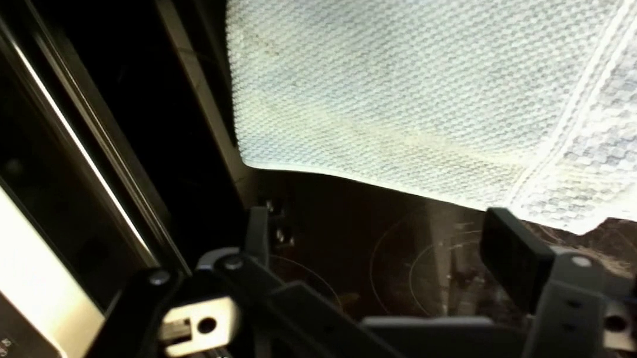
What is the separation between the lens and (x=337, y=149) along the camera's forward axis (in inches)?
13.64

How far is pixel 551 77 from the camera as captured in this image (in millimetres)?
275

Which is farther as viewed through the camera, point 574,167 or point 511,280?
point 574,167

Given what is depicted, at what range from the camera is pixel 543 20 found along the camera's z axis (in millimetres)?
260

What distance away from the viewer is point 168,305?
0.102 metres

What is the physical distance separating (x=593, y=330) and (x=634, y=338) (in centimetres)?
4.4

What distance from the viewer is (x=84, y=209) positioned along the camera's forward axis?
418 mm

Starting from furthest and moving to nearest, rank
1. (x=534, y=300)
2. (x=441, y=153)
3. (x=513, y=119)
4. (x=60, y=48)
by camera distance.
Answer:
(x=60, y=48) > (x=441, y=153) > (x=513, y=119) > (x=534, y=300)

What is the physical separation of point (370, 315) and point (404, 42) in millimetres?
307

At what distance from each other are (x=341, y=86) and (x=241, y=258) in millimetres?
215

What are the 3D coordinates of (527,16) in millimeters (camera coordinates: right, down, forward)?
(122, -95, 261)

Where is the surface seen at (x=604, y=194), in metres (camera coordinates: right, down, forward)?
(0.195, 0.011, 0.305)

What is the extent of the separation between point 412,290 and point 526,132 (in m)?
0.203

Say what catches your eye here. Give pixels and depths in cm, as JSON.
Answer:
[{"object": "cloth", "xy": [419, 76], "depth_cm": 29.6}]

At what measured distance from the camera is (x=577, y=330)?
0.087 m

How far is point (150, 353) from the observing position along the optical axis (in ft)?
0.276

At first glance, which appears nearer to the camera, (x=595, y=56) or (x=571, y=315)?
(x=571, y=315)

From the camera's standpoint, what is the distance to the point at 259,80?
1.079 feet
